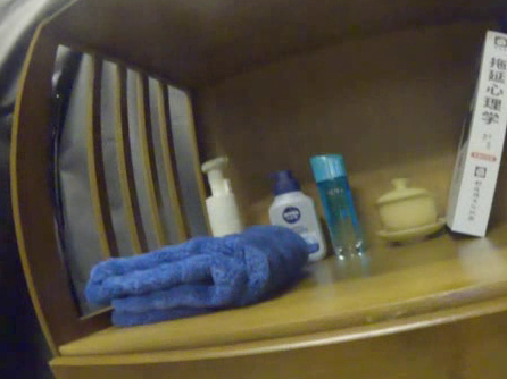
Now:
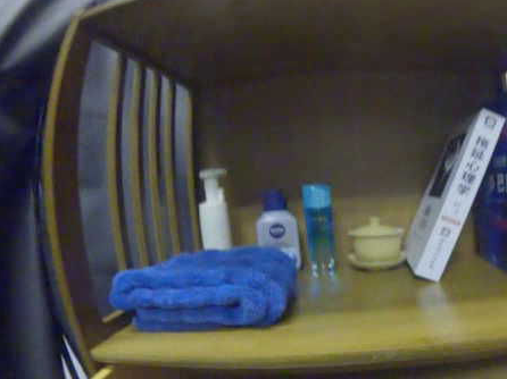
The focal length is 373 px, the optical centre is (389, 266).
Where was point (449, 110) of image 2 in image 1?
[467, 60]
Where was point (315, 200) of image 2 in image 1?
[327, 171]
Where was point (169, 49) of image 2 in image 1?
[145, 47]
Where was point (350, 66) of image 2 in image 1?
[343, 35]
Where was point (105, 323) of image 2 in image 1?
[82, 322]
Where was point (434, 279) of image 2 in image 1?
[478, 234]
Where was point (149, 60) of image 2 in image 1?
[130, 61]
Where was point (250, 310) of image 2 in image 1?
[222, 282]
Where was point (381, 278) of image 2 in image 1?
[418, 248]
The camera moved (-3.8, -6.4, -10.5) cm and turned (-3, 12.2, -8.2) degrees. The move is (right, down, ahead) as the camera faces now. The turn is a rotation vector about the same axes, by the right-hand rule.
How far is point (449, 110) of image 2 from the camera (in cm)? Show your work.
Match in image 1: (467, 60)
Lens distortion: too large to triangulate
Depth: about 58.2 cm
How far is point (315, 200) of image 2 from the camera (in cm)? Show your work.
Match in image 1: (327, 171)
Lens distortion: too large to triangulate
Depth: about 50.1 cm
